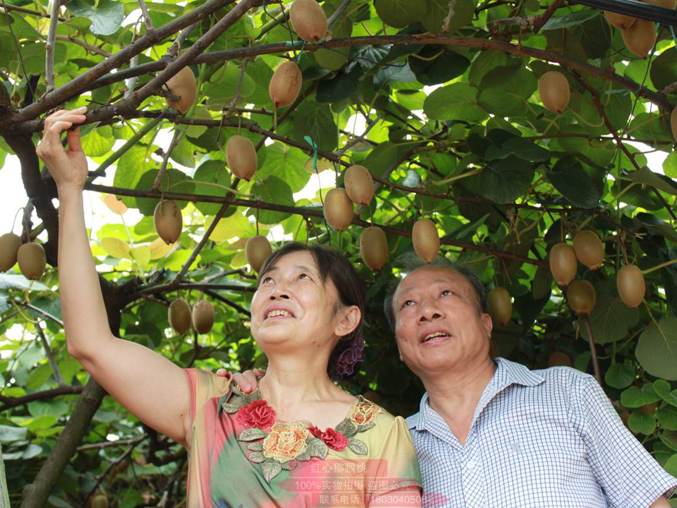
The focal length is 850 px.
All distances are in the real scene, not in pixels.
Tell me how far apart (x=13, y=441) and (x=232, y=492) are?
1.77 meters

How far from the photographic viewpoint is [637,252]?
2010 mm

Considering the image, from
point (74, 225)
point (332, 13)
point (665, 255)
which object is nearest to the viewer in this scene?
point (74, 225)

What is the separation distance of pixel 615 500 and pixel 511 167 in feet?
2.32

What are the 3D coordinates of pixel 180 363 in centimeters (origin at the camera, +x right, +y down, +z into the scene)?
(-51, 35, 275)

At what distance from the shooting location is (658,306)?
223 centimetres

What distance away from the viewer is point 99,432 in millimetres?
3207

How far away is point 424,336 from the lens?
5.82 ft

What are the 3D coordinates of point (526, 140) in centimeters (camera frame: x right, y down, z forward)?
(41, -25, 184)

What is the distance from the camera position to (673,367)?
1862mm

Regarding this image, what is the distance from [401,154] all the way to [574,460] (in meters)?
0.80

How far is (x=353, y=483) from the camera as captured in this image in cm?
128

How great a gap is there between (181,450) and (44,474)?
2.73 feet

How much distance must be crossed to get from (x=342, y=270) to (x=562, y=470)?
0.54 m

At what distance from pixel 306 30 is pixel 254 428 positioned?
65cm

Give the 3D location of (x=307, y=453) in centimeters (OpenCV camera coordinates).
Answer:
(-5, 30, 128)

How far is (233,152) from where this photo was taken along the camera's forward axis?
1621 millimetres

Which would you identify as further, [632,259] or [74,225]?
[632,259]

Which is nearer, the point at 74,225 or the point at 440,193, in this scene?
the point at 74,225

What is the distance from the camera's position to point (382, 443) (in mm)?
1348

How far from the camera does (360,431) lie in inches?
53.4

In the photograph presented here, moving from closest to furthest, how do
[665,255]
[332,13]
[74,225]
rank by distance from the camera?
[74,225]
[332,13]
[665,255]
